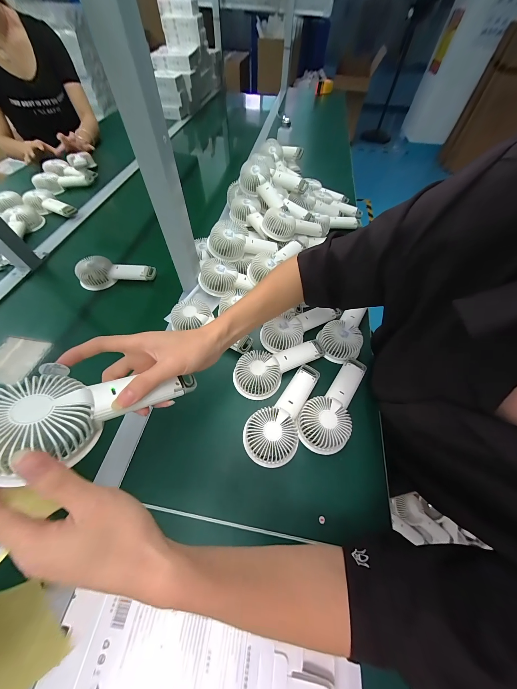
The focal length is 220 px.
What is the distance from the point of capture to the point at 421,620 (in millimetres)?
179

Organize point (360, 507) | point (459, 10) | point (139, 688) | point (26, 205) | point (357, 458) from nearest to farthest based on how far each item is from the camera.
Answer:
point (139, 688), point (360, 507), point (357, 458), point (26, 205), point (459, 10)

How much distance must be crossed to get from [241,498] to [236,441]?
8.7 cm

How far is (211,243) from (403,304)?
1.430 feet

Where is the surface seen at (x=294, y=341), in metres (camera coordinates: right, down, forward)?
(0.071, -0.006, 0.439)

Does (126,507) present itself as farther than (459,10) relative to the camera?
No

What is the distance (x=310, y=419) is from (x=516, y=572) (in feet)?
0.73

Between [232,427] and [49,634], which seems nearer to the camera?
[49,634]

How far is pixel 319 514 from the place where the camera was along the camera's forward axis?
0.32m

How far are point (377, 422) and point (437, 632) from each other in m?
0.24

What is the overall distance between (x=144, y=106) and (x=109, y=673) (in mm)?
622

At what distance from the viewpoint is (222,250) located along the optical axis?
1.672ft

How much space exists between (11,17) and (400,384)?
160.2 centimetres

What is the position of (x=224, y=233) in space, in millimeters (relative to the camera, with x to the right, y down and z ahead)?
(-77, -250, 500)

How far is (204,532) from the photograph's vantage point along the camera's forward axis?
0.30 metres

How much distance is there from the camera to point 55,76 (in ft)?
2.82

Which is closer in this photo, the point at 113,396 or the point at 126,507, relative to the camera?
the point at 126,507

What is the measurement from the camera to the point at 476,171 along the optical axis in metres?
0.18

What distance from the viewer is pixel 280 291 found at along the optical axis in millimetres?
350

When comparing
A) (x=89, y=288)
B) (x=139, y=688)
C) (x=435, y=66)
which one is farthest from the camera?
(x=435, y=66)

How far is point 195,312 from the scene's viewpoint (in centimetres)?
45.5

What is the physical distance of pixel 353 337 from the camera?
43.4cm

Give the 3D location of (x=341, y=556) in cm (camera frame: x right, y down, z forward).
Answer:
(9.4, 24.1, 25.2)
